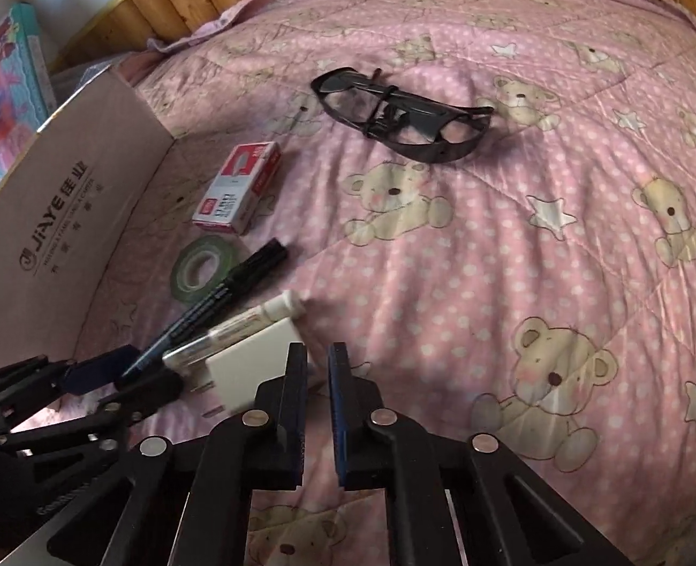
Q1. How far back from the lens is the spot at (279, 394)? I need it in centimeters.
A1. 9.4 centimeters

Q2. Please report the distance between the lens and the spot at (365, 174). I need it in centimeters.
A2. 19.1 centimeters

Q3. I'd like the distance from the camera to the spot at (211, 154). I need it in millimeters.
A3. 260 millimeters

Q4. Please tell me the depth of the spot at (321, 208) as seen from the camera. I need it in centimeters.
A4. 18.8 centimeters

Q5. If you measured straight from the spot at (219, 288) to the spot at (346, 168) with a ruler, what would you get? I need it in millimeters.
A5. 106 millimeters

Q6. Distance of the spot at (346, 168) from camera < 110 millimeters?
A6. no

